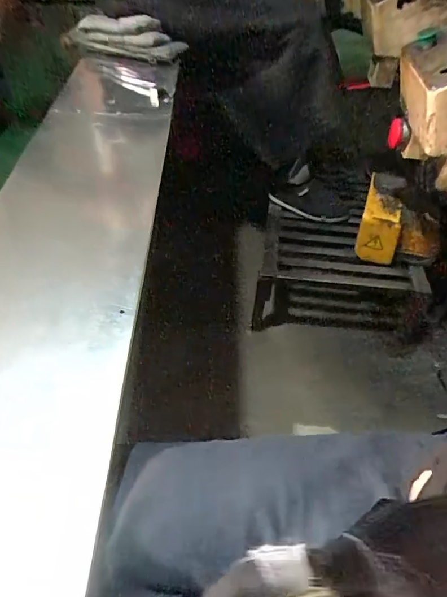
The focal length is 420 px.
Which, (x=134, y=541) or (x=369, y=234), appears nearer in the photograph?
(x=134, y=541)

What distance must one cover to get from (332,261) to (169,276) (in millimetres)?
486

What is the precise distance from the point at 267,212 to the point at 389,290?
1.460 ft

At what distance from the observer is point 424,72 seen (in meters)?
0.78

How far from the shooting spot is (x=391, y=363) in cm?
129.6

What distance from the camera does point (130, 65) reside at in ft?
3.04

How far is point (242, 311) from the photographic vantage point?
4.320ft

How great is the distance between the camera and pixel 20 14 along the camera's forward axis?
0.96 m

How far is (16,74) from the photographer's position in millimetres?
1129

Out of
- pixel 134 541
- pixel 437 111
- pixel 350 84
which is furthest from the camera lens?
pixel 350 84

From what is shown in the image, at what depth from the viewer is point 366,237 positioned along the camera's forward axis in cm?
113.7

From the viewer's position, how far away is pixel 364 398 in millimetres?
1284

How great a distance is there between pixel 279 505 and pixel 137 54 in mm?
951

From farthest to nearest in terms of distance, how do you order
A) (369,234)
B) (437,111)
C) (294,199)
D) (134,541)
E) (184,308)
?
(294,199) → (184,308) → (369,234) → (437,111) → (134,541)

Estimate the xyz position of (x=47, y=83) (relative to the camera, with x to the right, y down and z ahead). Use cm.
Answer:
(-47.6, -57.8, 112.0)

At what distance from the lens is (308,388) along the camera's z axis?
1.32m

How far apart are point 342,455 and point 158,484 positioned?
0.532 ft

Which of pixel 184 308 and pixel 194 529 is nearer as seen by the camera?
pixel 194 529

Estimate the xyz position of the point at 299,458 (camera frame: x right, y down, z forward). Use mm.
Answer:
(67, 141, 366)

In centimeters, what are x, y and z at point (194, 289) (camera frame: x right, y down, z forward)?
(-8.9, -2.7, 129.3)

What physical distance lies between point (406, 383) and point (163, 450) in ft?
3.58

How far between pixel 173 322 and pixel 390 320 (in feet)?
2.23

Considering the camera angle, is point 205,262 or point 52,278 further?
point 205,262
